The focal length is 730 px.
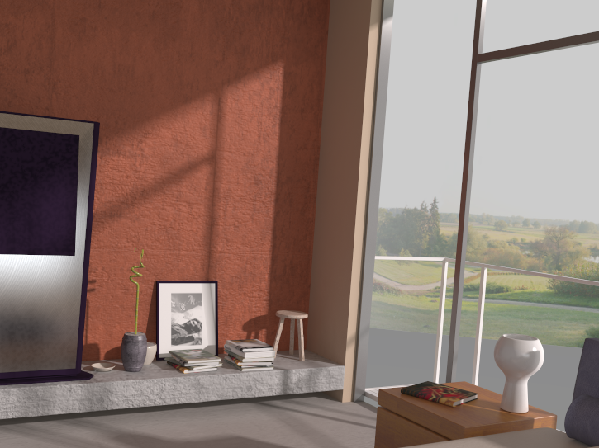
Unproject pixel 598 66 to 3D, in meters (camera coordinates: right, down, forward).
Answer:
(8.60, -4.54, 20.91)

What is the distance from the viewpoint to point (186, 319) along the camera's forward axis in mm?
5265

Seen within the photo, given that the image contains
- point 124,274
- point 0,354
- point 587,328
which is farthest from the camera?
point 587,328

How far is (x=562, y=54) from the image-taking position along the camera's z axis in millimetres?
21079

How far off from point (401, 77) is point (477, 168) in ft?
11.6

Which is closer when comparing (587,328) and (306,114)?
(306,114)

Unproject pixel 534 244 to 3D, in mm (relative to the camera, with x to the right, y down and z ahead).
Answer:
(6927, 608, 21333)

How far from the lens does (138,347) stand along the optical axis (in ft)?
15.6

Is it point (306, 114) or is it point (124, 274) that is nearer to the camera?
point (124, 274)

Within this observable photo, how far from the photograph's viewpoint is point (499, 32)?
21.4m

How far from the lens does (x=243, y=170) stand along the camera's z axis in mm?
5474

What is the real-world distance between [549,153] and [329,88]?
56.0 feet

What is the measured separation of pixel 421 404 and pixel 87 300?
2.60 meters

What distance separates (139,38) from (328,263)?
6.93 ft

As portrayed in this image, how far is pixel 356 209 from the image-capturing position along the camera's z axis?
529cm

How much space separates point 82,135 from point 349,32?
7.03 feet

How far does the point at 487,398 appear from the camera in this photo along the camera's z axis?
3528 mm

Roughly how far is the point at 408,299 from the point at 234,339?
17.0 meters

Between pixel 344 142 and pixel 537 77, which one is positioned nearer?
pixel 344 142

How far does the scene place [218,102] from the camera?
5346 millimetres

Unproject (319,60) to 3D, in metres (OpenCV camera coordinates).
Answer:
(0.16, -1.27, 5.73)

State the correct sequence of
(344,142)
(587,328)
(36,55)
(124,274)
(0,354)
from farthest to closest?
(587,328), (344,142), (124,274), (36,55), (0,354)

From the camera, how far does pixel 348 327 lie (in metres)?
5.33
